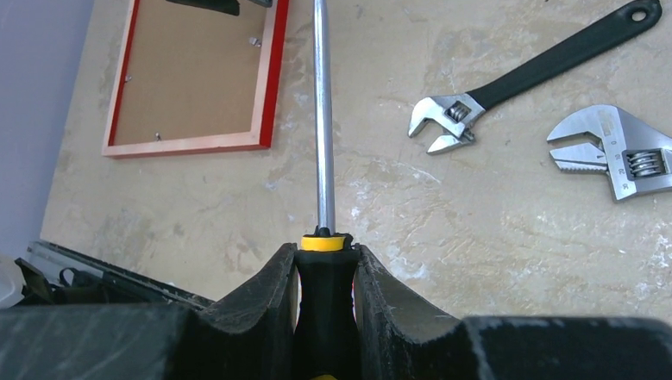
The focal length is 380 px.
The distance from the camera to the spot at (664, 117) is 248 mm.
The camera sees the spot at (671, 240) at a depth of 237 mm.
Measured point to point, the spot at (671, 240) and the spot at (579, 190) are 59 mm apart.
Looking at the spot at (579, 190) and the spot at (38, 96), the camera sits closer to the spot at (579, 190).
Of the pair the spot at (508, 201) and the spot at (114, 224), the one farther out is the spot at (114, 224).
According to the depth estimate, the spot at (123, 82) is 601 mm from the camera.
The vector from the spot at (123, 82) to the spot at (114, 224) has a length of 231 mm.
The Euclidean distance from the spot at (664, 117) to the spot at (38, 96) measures 903 mm.
